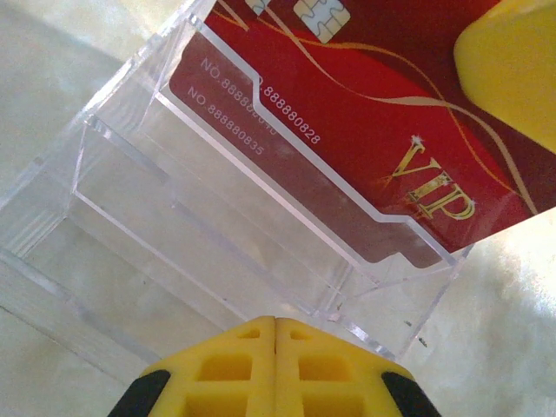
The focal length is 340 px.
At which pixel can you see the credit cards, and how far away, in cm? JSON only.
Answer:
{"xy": [365, 130], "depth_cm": 8.8}

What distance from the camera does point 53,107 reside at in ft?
0.385

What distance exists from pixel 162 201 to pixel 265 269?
1.89 inches

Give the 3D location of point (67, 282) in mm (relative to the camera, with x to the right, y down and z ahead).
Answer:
(-68, 24, 112)

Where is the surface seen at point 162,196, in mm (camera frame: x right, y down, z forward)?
(-41, -5, 127)

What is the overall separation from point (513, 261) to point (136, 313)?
20.4 centimetres

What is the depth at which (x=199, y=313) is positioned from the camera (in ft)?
0.414

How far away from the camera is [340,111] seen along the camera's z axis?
0.086 m

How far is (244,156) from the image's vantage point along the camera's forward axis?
0.112 meters

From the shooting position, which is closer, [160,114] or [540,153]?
[540,153]

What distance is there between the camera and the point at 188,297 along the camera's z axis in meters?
0.125

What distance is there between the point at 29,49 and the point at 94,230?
0.220 ft

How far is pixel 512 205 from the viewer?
8.9cm

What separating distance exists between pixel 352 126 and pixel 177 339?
0.306ft

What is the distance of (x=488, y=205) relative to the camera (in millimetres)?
91

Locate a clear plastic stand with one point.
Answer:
[174,226]

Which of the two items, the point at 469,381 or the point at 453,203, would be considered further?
the point at 469,381

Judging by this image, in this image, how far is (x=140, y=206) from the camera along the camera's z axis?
12.4 centimetres

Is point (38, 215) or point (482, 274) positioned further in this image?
point (482, 274)
